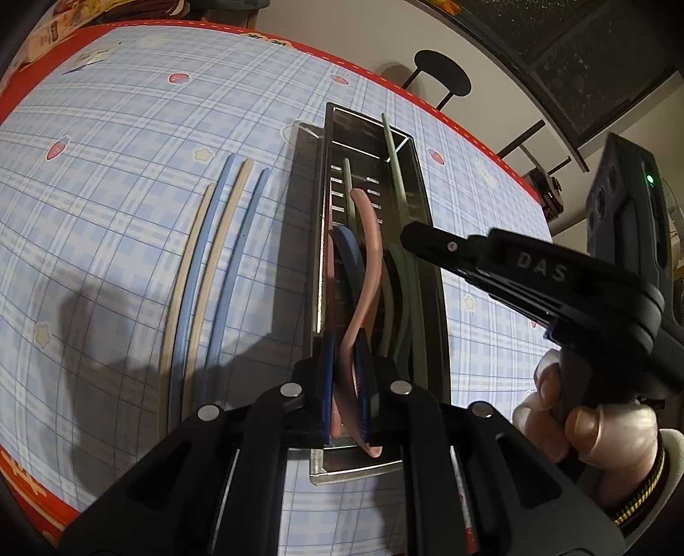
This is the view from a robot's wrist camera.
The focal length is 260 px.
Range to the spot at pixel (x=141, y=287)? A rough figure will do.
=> Its depth is about 5 in.
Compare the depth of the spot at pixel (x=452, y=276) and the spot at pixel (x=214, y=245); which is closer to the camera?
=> Going with the spot at pixel (x=214, y=245).
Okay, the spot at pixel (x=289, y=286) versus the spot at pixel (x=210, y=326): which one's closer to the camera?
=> Closer: the spot at pixel (x=210, y=326)
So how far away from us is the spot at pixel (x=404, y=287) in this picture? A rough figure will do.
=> I'd say 7 in.
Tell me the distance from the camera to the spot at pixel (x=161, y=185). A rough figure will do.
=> Maybe 6 in.
